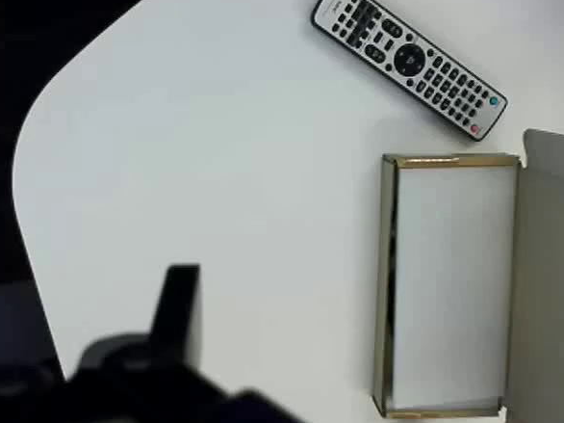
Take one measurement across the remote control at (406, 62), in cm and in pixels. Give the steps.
Real size ≈ 4.8 cm
Endpoints: (393, 81), (424, 38)
Apparent size = √((424 − 393)² + (81 − 38)²) = 53 px
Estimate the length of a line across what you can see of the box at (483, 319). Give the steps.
Real size ≈ 26.0 cm
Endpoints: (477, 414), (495, 154)
Apparent size = √((495 − 477)² + (414 − 154)²) = 261 px
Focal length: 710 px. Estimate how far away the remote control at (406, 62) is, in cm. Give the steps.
Distance from the camera = focal length × real size ÷ apparent size = 710 × 4.8 ÷ 53 = 64.3 cm
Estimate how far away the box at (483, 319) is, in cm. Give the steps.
Distance from the camera = focal length × real size ÷ apparent size = 710 × 26.0 ÷ 261 = 70.7 cm
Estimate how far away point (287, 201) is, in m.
0.697
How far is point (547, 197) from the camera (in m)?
0.618
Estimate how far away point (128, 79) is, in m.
0.662
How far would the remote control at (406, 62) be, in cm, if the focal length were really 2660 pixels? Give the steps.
Distance from the camera = focal length × real size ÷ apparent size = 2660 × 4.8 ÷ 53 = 240.9 cm
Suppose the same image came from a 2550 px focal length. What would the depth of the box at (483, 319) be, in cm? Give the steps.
Distance from the camera = focal length × real size ÷ apparent size = 2550 × 26.0 ÷ 261 = 254.0 cm
